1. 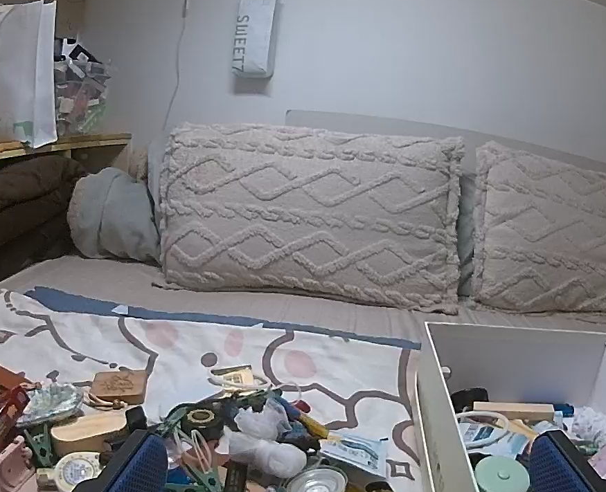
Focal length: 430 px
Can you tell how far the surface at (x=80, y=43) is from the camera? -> 137 centimeters
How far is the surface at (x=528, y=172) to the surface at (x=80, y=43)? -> 159 centimeters
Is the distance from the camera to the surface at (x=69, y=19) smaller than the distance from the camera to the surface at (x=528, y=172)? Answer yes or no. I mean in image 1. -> no
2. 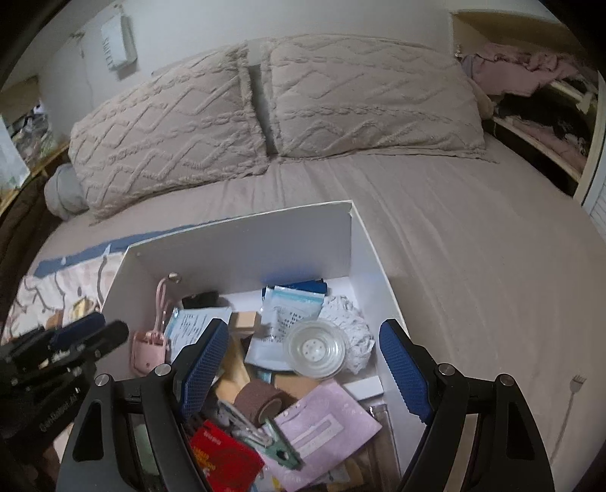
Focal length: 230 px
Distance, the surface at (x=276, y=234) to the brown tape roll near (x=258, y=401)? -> 16 centimeters
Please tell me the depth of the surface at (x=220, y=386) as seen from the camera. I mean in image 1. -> 48 centimeters
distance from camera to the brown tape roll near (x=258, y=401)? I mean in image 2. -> 16 centimeters
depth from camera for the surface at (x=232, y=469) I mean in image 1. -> 35 centimeters
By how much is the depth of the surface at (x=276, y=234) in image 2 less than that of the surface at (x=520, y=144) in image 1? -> 99 centimeters
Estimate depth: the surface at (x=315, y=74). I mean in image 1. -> 128 centimeters
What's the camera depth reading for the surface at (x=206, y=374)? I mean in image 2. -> 8 centimeters
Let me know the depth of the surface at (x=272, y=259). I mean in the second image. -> 26 centimeters
